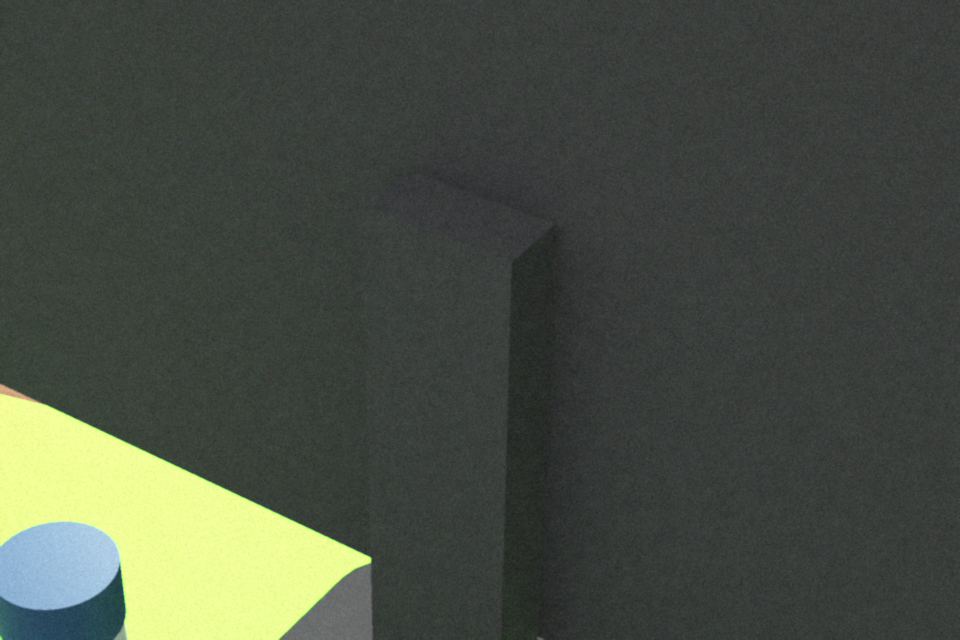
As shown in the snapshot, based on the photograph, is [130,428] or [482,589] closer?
[482,589]

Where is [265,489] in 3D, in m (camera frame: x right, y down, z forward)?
(-0.082, 0.065, 0.787)

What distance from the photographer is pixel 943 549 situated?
61.2 cm

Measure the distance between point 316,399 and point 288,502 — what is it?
0.06 m

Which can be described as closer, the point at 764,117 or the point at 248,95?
the point at 764,117

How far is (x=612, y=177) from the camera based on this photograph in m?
0.61

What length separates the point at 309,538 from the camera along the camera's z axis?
0.93 m

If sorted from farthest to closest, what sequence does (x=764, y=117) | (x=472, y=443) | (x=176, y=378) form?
1. (x=176, y=378)
2. (x=472, y=443)
3. (x=764, y=117)

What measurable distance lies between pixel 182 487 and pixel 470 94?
1.261 feet

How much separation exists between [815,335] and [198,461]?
295 mm

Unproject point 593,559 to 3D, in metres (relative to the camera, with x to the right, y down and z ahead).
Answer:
(0.039, 0.082, 0.702)

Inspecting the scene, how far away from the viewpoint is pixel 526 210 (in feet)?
2.09

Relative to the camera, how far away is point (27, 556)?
47.8 cm

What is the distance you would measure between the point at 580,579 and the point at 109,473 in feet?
1.07

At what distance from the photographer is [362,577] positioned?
0.89m

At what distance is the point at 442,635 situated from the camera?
726mm

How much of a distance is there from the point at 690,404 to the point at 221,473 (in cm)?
23.1

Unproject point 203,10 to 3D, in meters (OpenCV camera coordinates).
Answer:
(-0.091, -0.101, 0.674)

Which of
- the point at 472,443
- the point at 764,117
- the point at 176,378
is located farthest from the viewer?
the point at 176,378

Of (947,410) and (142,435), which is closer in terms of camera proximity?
(947,410)

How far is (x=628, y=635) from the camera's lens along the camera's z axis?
711 mm

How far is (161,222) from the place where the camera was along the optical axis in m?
0.74

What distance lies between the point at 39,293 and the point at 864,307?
1.175 ft
